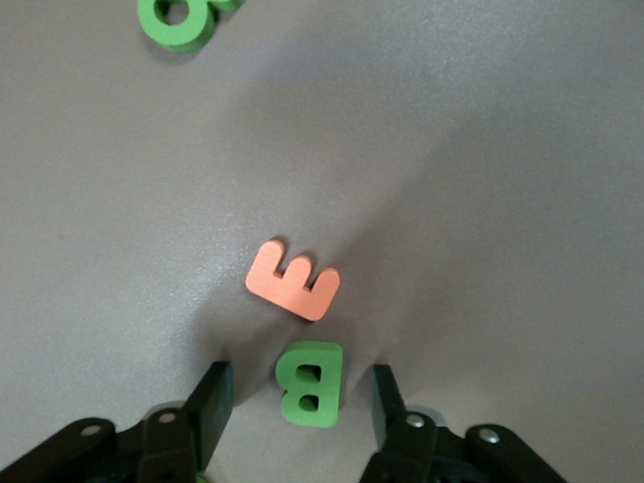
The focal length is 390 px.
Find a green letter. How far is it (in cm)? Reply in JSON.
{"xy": [309, 366], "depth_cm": 15.2}
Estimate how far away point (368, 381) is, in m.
0.153
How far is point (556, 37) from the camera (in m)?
0.137
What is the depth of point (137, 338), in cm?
15.3
